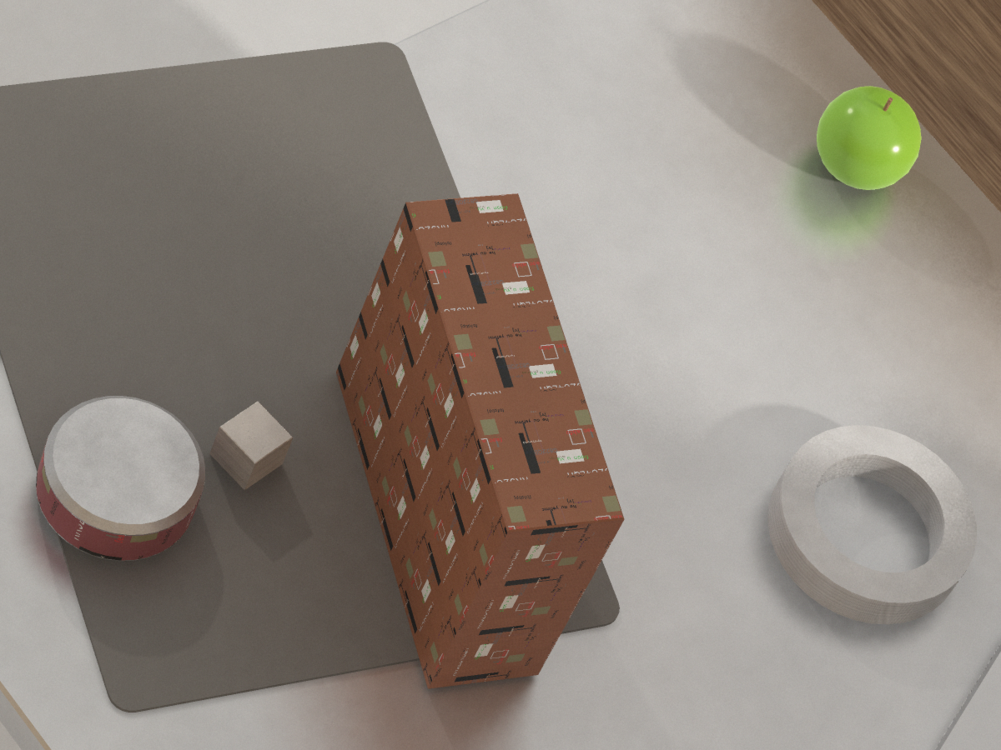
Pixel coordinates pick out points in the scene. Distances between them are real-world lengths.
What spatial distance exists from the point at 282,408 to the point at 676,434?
8.89 inches

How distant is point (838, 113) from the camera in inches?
88.21

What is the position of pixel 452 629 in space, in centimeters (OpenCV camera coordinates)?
(-2.5, 13.0, 196.3)

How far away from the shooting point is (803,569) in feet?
6.88

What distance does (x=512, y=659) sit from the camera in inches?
78.88

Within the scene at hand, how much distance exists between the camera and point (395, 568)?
2.04 m

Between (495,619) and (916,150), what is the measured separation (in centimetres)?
45.9

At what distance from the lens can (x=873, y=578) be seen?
6.866ft

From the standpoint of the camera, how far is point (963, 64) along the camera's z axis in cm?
242.8

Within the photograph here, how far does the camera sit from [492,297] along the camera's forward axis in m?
1.95

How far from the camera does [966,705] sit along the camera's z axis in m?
2.08

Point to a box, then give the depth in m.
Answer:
(476, 441), 1.905 m

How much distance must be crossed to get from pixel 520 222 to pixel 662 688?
0.872ft

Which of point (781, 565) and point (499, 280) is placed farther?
point (781, 565)

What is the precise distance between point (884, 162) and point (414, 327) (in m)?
0.39

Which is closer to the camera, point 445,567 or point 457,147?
point 445,567

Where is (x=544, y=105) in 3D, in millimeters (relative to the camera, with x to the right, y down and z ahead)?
(26, -158, 2247)
